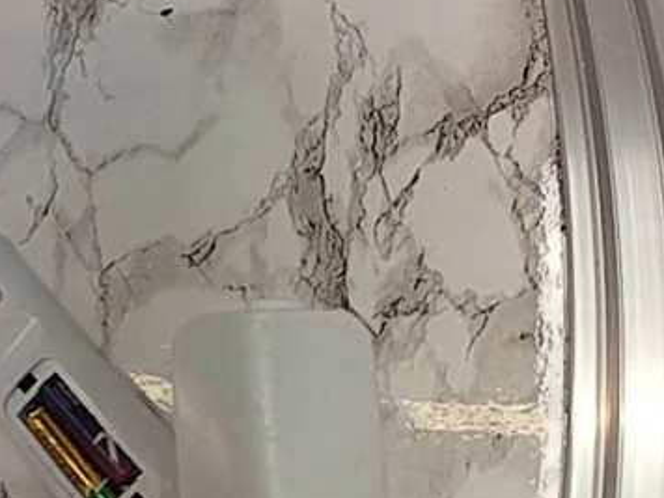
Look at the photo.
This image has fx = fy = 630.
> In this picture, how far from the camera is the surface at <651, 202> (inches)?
about 8 in
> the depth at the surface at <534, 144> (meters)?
about 0.22 m
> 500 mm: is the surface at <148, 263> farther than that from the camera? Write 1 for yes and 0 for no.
0
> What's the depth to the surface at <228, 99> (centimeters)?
about 24 cm
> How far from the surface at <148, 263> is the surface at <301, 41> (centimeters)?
about 11 cm
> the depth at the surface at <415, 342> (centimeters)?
about 20 cm
